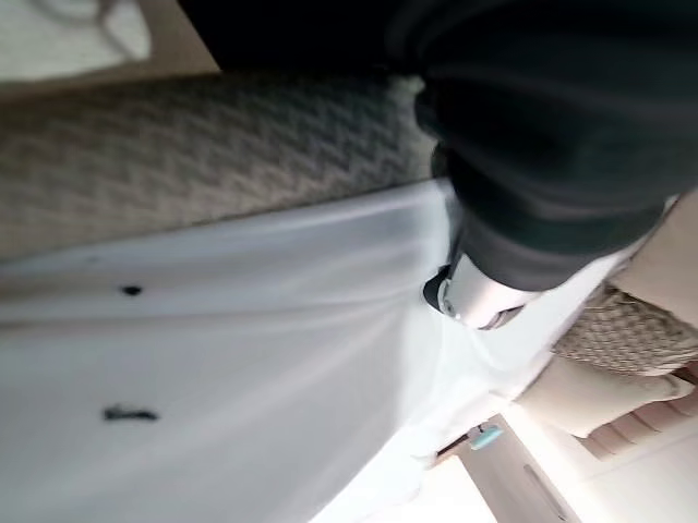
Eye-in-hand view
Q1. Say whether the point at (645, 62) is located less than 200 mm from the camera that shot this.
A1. Yes

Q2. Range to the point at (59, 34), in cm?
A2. Approx. 14.2 cm

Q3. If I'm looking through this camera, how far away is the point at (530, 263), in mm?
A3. Approx. 124 mm

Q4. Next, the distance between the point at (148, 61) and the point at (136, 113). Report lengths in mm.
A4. Approx. 49 mm

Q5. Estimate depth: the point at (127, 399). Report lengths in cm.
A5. Approx. 11.6 cm

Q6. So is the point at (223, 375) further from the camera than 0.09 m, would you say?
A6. Yes

